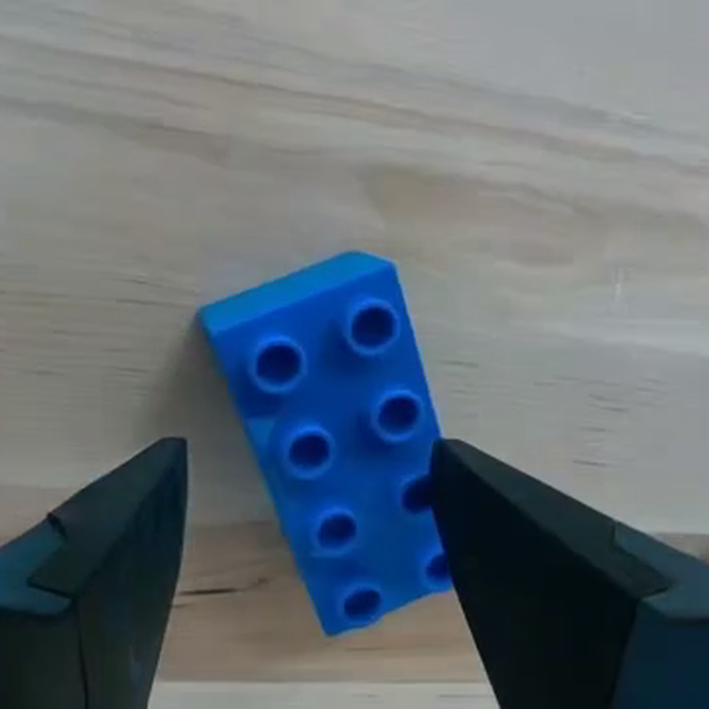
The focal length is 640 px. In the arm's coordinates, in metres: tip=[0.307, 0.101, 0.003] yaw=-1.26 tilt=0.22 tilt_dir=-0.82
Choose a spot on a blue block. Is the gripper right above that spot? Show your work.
Blue block: pixel (339, 438)
Going straight down, the gripper lands at: (321, 471)
Error right in the image ≈ 0.003 m
Error up in the image ≈ 0.005 m
Image right, in the arm's axes = (cos(yaw), sin(yaw)) = (cos(-1.26), sin(-1.26)) = (0.306, -0.952)
Image up, in the arm's axes = (-sin(yaw), cos(yaw)) = (0.952, 0.306)
Move = error right × image right + error up × image up = 0.003 × (0.306, -0.952) + 0.005 × (0.952, 0.306) = (0.006, -0.001) m
Goal = tip + move = (0.307, 0.101) + (0.006, -0.001) = (0.313, 0.100) m
Length of the move = √(0.006² + (-0.001)²) = 0.006 m
Lined up (within 0.02 m)? 0.006 < 0.02, so yes
